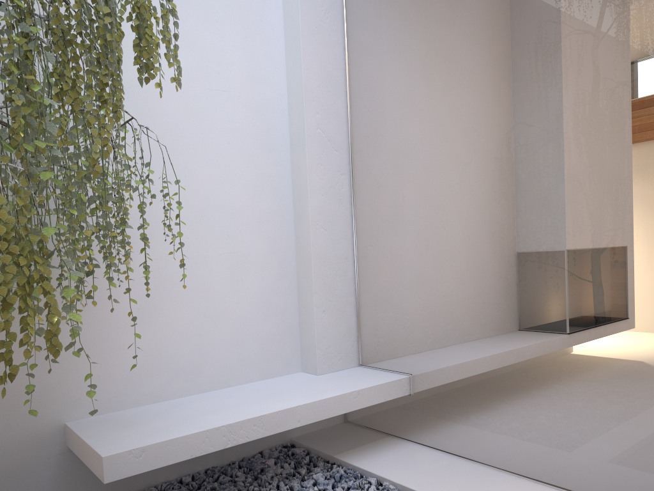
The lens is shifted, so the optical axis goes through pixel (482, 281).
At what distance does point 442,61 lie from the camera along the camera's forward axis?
106 inches

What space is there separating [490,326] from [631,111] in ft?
3.73

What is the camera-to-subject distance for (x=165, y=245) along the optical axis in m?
2.72

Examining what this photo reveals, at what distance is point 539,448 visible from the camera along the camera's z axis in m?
2.42

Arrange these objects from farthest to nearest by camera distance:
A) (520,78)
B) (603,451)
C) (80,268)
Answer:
(520,78) > (603,451) > (80,268)

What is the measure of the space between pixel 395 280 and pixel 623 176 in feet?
4.86

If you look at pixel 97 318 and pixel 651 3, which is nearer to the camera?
pixel 651 3

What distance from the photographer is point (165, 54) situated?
170 cm

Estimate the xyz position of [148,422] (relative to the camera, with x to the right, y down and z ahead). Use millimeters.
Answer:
(-1448, 621, 2377)

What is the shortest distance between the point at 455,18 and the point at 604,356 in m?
1.77

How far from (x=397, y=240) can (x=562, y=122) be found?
1204 mm

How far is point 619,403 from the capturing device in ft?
7.00

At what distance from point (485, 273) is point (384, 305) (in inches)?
32.8

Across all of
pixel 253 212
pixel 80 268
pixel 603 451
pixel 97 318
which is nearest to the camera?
pixel 80 268

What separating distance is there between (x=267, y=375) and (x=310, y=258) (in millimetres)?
719

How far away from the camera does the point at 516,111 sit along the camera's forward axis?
239 cm

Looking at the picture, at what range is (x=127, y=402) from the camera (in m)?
2.61

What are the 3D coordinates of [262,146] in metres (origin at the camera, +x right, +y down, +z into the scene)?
(-1.25, -0.77, 3.08)

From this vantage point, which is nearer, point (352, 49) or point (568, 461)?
point (568, 461)

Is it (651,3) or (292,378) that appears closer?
(651,3)

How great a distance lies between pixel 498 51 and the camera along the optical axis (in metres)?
2.44

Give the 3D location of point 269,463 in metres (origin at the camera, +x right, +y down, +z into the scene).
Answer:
(-1.11, 0.99, 2.91)

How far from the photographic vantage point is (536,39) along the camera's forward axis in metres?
2.29
